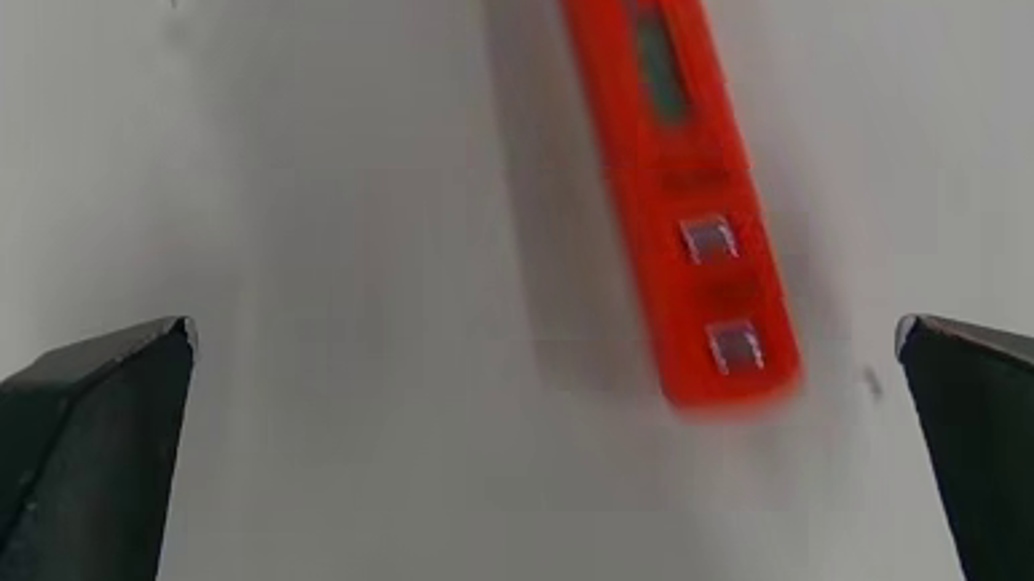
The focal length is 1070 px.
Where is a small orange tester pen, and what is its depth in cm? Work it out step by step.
Position in the image: (724, 349)
Edges: (578, 59), (704, 26)
Size in pixels = √((704 - 578)² + (59 - 26)²) = 130 px
Physical size ≈ 1.7 cm
Distance from the camera = focal length × physical size / size in pixels = 1070 × 1.7 / 130 = 14.0 cm
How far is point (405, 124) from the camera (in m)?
0.14
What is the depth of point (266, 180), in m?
0.14
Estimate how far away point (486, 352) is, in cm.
13.5
